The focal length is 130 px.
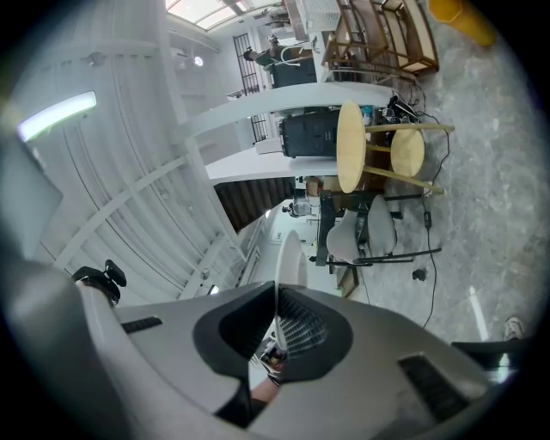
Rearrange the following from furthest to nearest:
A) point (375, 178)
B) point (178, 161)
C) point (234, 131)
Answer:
point (234, 131)
point (178, 161)
point (375, 178)

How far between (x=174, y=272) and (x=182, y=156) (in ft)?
5.647

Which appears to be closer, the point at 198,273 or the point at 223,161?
the point at 198,273

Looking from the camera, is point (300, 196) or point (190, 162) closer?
point (190, 162)

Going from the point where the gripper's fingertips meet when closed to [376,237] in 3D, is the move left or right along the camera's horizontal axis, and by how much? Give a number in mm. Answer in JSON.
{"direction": "right", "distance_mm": 740}

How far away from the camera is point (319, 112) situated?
127.8 centimetres

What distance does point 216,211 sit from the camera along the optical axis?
2.218 metres

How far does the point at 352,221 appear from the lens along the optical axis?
1065mm

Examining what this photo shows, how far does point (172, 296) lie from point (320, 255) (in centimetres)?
226.2

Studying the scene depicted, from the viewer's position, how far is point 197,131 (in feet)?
4.323

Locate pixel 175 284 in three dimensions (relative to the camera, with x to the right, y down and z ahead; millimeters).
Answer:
(-1535, 1024, 1571)

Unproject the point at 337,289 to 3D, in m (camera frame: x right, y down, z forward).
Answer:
(1.546, 1.806, 2.841)

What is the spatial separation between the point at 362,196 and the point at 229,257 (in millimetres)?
2928

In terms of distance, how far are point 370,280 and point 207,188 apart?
9.757 ft

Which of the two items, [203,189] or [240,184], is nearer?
[203,189]

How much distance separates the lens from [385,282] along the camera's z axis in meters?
1.219

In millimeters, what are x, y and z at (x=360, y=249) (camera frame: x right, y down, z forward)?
(1457, 555, 1968)

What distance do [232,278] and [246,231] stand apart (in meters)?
1.284

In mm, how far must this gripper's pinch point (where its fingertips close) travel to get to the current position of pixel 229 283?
3440

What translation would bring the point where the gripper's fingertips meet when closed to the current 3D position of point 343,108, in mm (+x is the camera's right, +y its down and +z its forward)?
(433, -741, 514)

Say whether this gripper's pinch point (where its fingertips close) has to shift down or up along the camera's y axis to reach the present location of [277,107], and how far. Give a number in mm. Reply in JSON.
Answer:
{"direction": "up", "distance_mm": 1108}

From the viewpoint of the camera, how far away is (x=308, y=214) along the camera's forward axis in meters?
2.986

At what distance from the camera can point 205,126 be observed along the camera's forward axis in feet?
4.141

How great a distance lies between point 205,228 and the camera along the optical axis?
2.255 m

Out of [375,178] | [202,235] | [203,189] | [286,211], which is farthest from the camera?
[286,211]

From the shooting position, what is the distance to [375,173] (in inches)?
25.56

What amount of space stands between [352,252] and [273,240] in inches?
139.34
